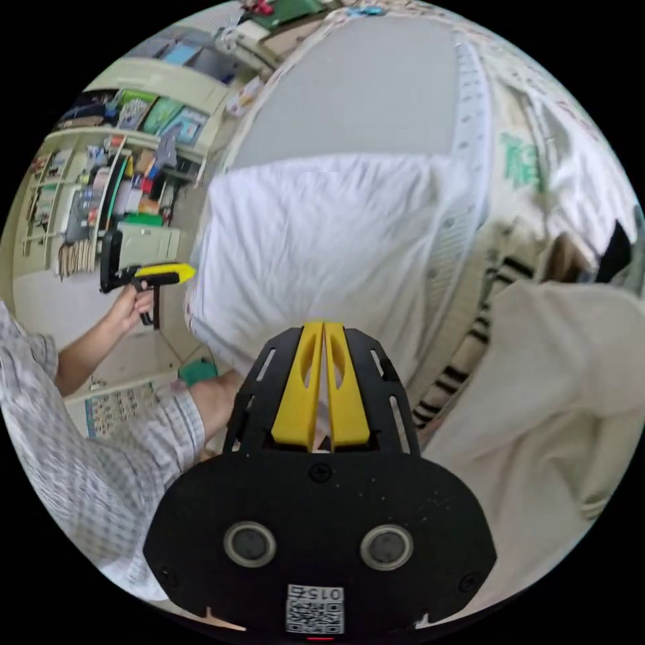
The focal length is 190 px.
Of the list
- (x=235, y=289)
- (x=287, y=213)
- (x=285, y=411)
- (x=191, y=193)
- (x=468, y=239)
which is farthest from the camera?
(x=191, y=193)

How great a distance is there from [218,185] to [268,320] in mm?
343

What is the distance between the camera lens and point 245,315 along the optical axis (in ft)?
0.999

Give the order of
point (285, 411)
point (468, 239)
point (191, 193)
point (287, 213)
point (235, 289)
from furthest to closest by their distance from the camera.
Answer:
point (191, 193), point (235, 289), point (287, 213), point (468, 239), point (285, 411)

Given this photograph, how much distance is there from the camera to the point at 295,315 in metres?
0.258

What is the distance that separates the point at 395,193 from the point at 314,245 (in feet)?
0.390

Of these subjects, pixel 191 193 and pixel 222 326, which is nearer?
pixel 222 326

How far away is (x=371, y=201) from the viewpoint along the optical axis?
190 millimetres

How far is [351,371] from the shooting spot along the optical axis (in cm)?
8.2

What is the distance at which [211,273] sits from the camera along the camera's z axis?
34.4 cm

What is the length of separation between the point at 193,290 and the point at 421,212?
0.503 metres

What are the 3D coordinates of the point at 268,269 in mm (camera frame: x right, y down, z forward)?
(-84, -86, 270)

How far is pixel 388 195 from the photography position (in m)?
0.180

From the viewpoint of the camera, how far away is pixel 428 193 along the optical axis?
6.31 inches

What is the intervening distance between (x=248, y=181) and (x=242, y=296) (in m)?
0.219

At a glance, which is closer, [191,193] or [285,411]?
[285,411]

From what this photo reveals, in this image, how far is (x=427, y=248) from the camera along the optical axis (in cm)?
17.6

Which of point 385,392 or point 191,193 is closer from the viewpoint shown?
point 385,392

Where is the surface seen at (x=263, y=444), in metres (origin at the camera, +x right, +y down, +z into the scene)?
(-0.021, 0.040, 0.055)

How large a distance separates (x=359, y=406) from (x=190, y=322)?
50.9cm

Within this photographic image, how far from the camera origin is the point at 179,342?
1546mm

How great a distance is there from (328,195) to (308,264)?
0.096m

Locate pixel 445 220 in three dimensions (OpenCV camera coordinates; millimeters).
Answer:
(133, -116, 161)
